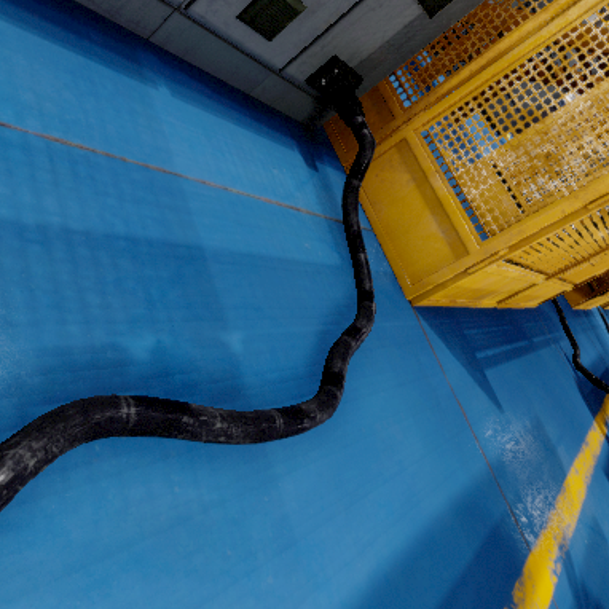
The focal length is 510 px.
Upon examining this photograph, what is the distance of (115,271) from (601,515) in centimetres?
429

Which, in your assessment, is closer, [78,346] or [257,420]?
[78,346]

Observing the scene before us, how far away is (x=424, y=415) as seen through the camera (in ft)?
8.39

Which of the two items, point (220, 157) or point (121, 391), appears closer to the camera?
point (121, 391)

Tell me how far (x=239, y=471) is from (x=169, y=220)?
0.82m

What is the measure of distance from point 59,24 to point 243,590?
6.08 ft

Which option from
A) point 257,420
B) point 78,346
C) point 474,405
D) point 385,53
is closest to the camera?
point 78,346

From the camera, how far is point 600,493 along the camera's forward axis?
4493mm

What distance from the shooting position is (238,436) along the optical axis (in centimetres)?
145

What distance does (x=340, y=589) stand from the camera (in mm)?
1595

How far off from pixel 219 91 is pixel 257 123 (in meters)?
0.27

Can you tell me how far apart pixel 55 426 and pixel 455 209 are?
8.07ft

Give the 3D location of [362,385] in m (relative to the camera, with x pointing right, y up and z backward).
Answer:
(0.25, -0.32, -2.22)

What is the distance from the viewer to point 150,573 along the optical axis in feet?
3.84

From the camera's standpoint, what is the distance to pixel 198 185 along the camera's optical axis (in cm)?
193

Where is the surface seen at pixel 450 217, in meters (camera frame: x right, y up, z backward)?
(0.86, 0.53, -2.95)

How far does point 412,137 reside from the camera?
307 cm

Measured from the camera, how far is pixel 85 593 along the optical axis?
3.46 feet

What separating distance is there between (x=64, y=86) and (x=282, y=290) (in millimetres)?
1065

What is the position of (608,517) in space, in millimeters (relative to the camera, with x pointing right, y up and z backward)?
(2412, -1641, -4318)

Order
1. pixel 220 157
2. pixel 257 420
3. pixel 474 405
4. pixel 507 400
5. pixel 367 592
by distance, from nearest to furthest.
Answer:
pixel 257 420 < pixel 367 592 < pixel 220 157 < pixel 474 405 < pixel 507 400

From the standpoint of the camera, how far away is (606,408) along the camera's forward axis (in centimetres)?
697
